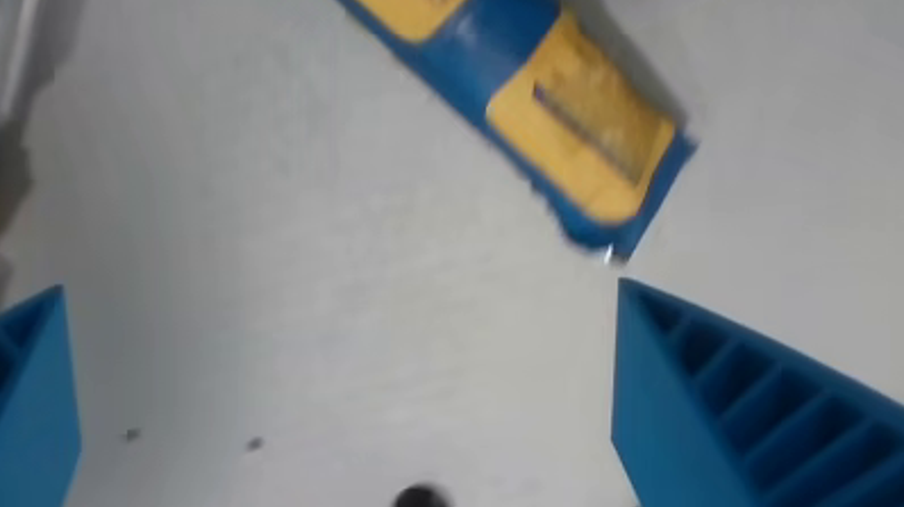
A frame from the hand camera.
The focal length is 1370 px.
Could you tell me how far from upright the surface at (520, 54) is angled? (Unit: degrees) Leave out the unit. 85
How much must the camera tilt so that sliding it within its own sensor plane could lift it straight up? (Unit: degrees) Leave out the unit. 67
